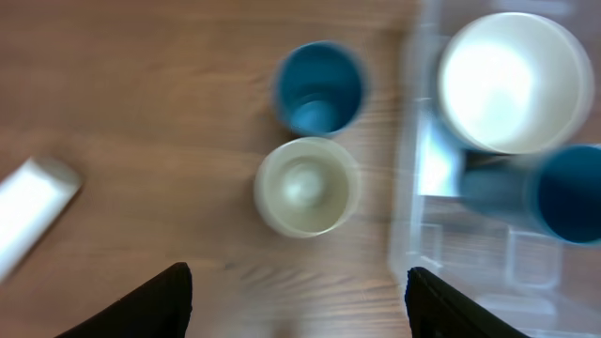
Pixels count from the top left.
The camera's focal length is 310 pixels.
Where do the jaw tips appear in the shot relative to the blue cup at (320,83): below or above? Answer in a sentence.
In the shot, the jaw tips are below the blue cup at (320,83).
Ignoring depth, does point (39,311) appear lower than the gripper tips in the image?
Yes.
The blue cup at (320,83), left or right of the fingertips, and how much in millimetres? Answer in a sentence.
Relative to the jaws, the side-to-side position of the blue cup at (320,83) is 24 mm right.
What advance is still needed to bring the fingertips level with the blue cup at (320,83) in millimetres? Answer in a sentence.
Ignoring sideways offset, the blue cup at (320,83) is ahead of the fingertips along the approach axis by 326 mm.
